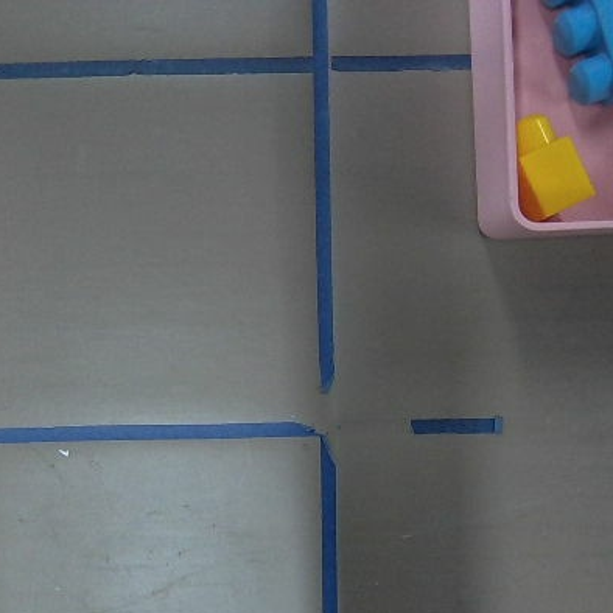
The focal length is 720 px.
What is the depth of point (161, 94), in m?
0.472
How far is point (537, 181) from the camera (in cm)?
41.2
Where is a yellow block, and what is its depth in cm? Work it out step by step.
Position in the image: (556, 182)
Edges: (521, 119), (562, 208)
Apparent size = √((562 - 521)² + (208 - 119)²) = 98 px
Physical size ≈ 5.7 cm
Distance = focal length · physical size / apparent size = 720 · 5.7 / 98 = 41.9 cm
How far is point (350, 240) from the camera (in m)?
0.477
